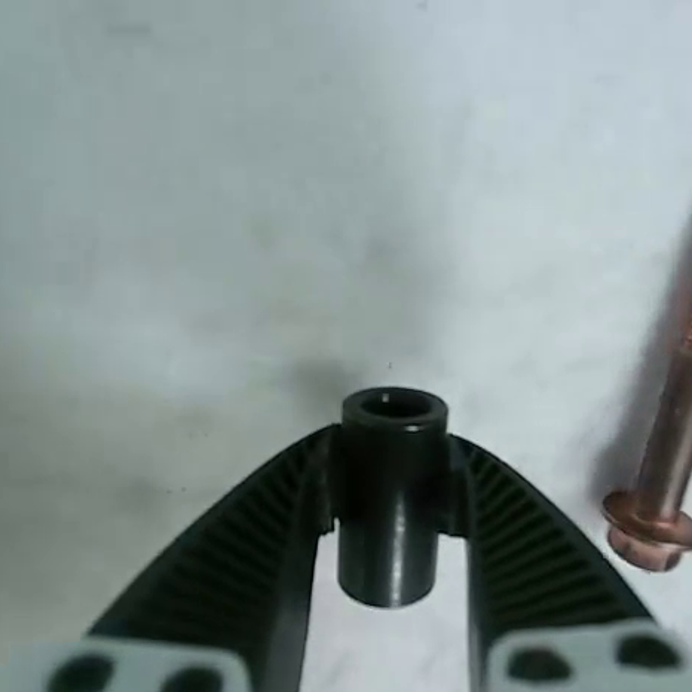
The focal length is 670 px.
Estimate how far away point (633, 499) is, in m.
0.14
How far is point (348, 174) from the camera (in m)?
0.13
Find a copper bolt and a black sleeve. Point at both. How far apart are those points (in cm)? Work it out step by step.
Copper bolt: pixel (688, 395), depth ≈ 12.9 cm
Black sleeve: pixel (391, 513), depth ≈ 12.0 cm
Gap across the image ≈ 6.0 cm
Depth gap = 12.9 − 12.0 = 0.9 cm
Distance = √(gap across the image² + depth gap²) = √(6.0² + 0.9²) = 6.1 cm
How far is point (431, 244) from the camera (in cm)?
12.9
